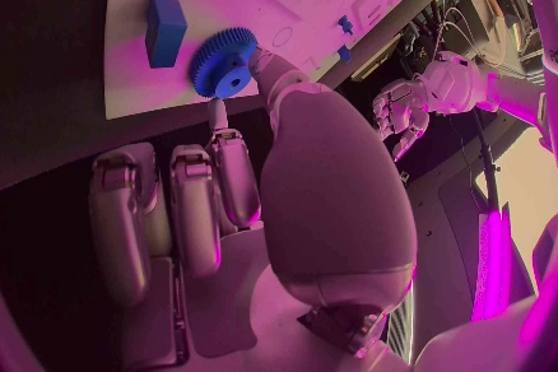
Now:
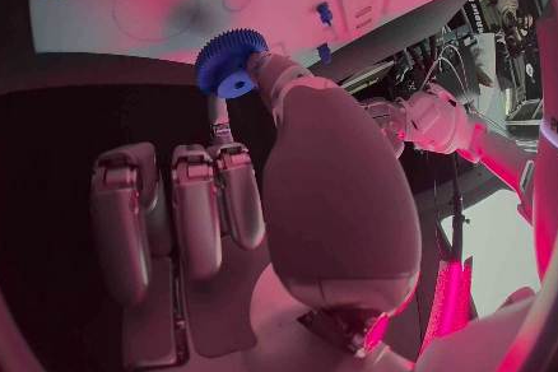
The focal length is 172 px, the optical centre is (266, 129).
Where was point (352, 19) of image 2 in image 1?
[365, 20]
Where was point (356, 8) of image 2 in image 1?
[368, 11]
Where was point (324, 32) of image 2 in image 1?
[343, 37]
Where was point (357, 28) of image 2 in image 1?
[369, 25]
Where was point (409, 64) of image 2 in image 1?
[415, 32]
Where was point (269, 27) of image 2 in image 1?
[302, 48]
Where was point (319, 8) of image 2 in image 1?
[340, 21]
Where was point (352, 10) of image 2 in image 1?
[365, 14]
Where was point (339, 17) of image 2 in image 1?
[355, 22]
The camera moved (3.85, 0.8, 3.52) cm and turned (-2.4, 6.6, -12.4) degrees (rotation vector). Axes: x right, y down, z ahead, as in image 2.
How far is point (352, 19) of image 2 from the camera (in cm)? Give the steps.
Same point in image 1: (365, 20)
Lens distortion: too large to triangulate
Estimated depth ~ 20.0 cm
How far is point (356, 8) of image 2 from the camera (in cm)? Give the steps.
Same point in image 1: (368, 11)
Lens distortion: too large to triangulate
Estimated depth ~ 17.5 cm
